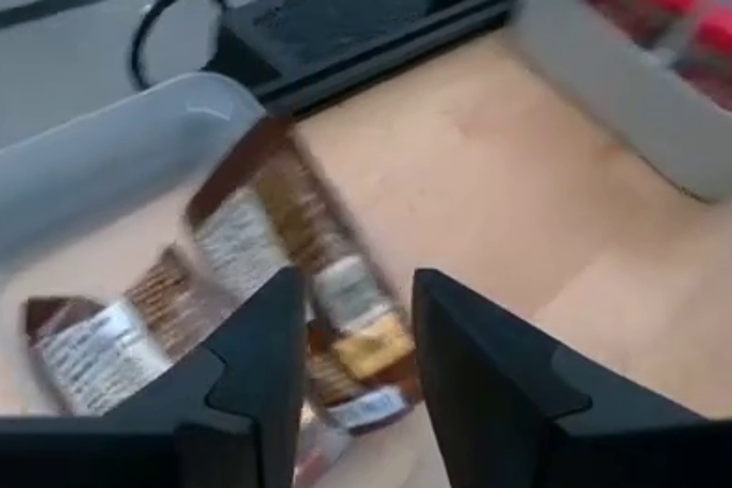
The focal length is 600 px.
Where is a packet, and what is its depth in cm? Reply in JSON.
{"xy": [264, 214], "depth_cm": 23.9}
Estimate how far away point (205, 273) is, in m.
0.245
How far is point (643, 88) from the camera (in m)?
0.359
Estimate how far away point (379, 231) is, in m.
0.302
